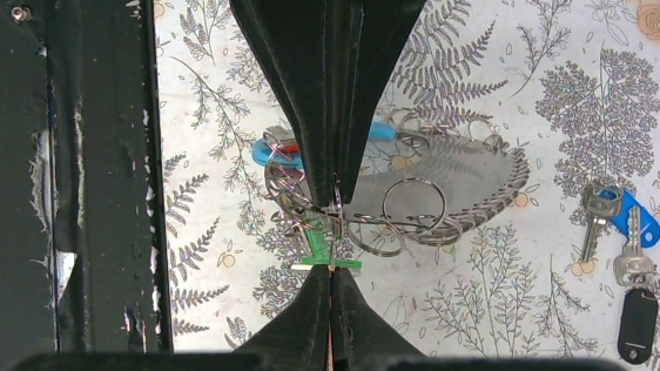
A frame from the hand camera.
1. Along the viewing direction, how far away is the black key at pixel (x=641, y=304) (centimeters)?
roughly 29.3 cm
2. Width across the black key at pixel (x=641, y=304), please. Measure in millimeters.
roughly 22 mm
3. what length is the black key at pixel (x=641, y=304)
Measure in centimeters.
roughly 4.8 cm
